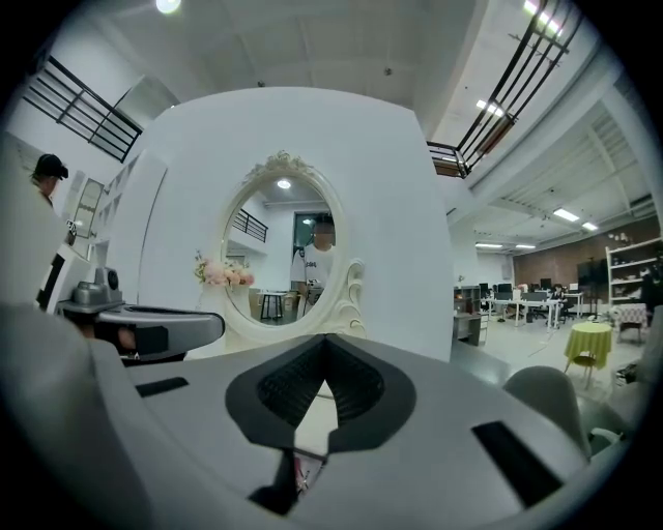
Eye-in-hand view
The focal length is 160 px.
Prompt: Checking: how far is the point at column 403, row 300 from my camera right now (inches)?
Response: 18.0 in

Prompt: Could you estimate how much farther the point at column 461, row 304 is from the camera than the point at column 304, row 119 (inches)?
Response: 80.0 in

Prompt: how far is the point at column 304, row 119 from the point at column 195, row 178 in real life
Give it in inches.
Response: 25.2 in

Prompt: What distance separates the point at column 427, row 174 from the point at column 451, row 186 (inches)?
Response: 90.7 in

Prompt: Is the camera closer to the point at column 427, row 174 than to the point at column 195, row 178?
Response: yep

